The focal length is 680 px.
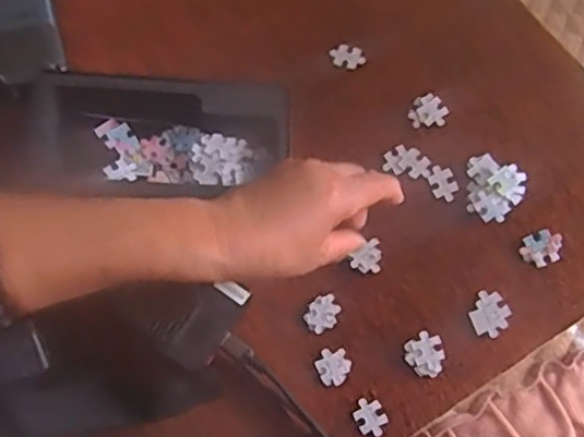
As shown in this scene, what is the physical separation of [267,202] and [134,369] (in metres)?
0.18

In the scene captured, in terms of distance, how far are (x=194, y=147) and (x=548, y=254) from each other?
273mm

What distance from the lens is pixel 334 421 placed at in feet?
1.59

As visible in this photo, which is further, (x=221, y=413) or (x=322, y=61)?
(x=322, y=61)

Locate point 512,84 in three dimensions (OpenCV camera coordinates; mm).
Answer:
(171, -104, 525)

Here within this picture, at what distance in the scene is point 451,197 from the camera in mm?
512

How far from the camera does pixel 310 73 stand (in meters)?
0.57

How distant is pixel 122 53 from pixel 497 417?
0.42 meters

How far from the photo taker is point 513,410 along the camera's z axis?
1.522 feet

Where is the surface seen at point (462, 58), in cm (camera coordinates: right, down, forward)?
(13.6, -12.8, 54.3)

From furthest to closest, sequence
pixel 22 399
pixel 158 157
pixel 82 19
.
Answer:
pixel 82 19 → pixel 158 157 → pixel 22 399

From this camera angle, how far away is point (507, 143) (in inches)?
20.18

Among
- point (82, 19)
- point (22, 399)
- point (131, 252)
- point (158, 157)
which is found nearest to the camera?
point (131, 252)

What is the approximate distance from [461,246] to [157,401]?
0.25 metres

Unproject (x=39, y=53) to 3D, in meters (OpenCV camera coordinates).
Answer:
(-0.193, -0.126, 0.540)

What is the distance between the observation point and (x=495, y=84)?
0.53 m

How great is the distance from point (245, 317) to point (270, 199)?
5.68 inches

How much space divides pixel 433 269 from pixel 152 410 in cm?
23.2

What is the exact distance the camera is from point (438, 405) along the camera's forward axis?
469mm

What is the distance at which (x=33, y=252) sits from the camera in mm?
368

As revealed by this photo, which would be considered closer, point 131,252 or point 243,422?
point 131,252

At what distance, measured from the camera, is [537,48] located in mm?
525

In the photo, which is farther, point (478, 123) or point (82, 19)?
point (82, 19)
